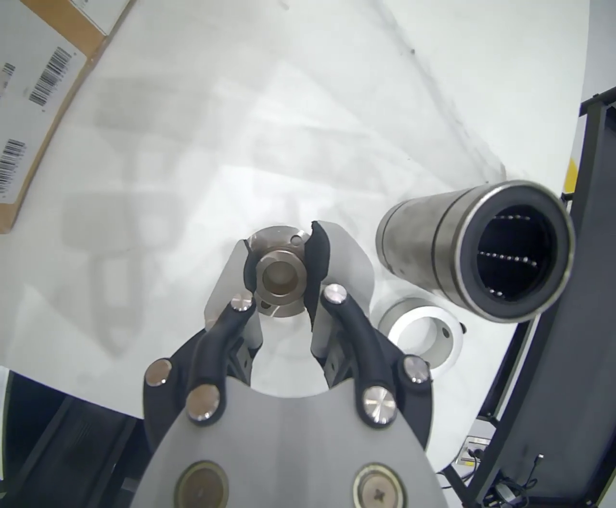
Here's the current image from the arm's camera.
- the surface at (217, 370) depth (from camera): 0.065 metres
- depth reading for the surface at (258, 193): 0.124 metres
- the surface at (365, 186) z distance from camera: 0.125 metres
- more distant: the surface at (486, 15) or the surface at (419, 360): the surface at (486, 15)
